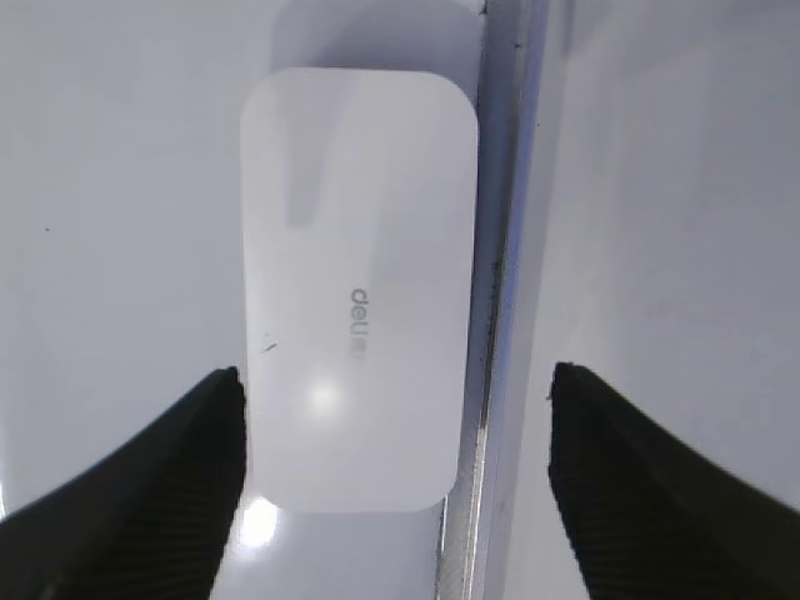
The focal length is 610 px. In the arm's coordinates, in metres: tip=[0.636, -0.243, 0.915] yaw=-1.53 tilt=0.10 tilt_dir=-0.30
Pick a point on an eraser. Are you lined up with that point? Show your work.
Eraser: pixel (356, 338)
Where the gripper would land: (386, 295)
Error right in the picture ≈ -0.009 m
Error up in the picture ≈ -0.014 m
Picture right, in the arm's axes = (cos(yaw), sin(yaw)) = (cos(-1.53), sin(-1.53)) = (0.041, -0.999)
Picture up, in the arm's axes = (-sin(yaw), cos(yaw)) = (0.999, 0.041)
Move = error right × picture right + error up × picture up = -0.009 × (0.041, -0.999) + (-0.014) × (0.999, 0.041) = (-0.014, 0.008) m
Goal = tip + move = (0.636, -0.243) + (-0.014, 0.008) = (0.622, -0.235) m
Distance to move = √((-0.014)² + 0.008²) = 0.016 m
Lined up (within 0.02 m)? 0.016 < 0.02, so yes
